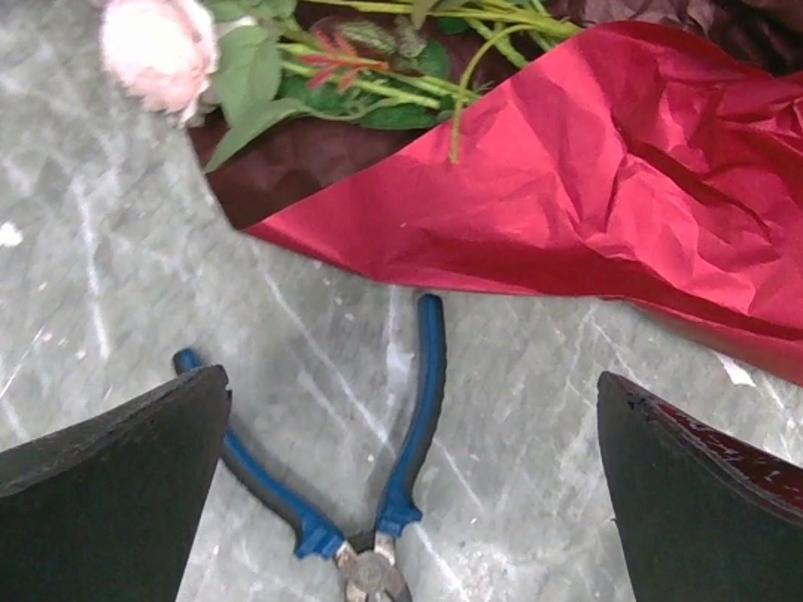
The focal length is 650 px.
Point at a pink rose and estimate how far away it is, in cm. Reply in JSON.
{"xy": [160, 42], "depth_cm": 25.4}
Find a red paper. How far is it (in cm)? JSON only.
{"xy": [699, 188], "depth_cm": 30.9}
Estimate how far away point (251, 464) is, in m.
0.274
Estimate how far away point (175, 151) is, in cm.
30.3
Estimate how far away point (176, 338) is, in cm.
29.1
